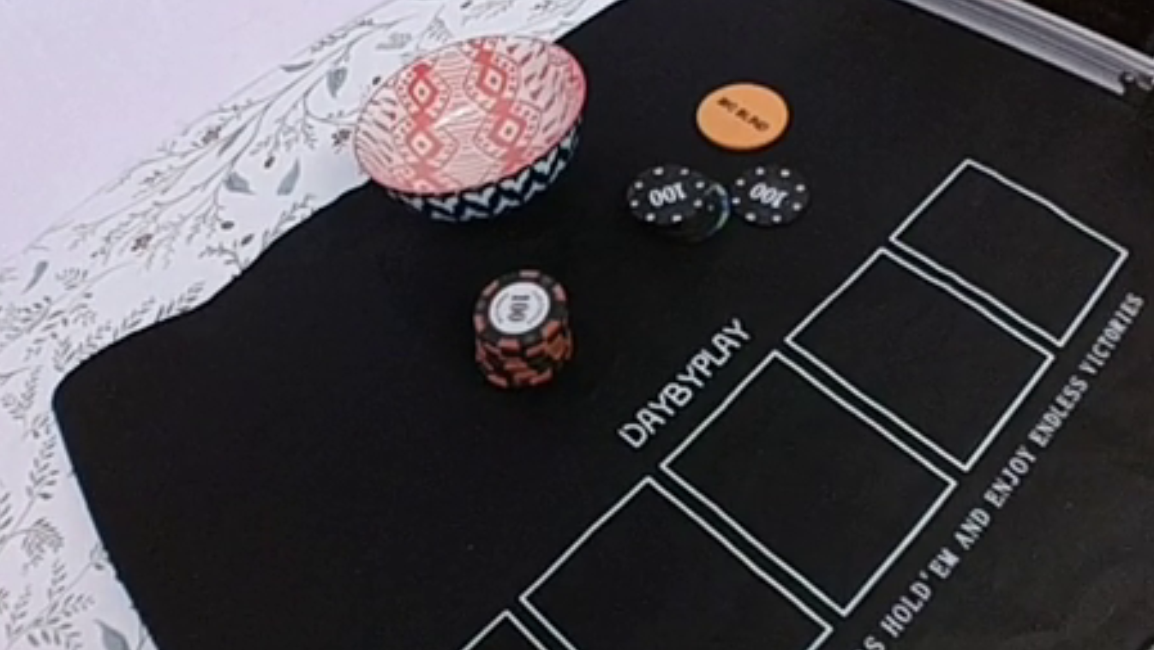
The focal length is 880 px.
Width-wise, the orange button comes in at 5.1 centimetres.
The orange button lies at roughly 45.7 centimetres from the camera.
